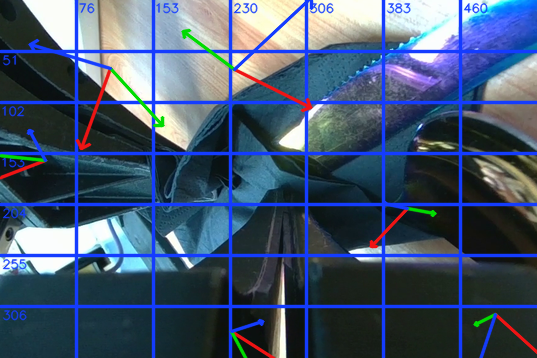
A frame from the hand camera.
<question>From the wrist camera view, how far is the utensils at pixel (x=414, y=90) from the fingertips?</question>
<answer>7.3 cm.</answer>
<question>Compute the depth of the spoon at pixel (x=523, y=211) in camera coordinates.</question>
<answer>8.3 cm.</answer>
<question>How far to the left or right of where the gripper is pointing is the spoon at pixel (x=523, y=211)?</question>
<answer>Right: 5.1 cm.</answer>
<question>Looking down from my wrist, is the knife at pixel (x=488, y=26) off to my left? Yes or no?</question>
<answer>No.</answer>
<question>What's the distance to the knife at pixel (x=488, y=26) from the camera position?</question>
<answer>7.4 cm.</answer>
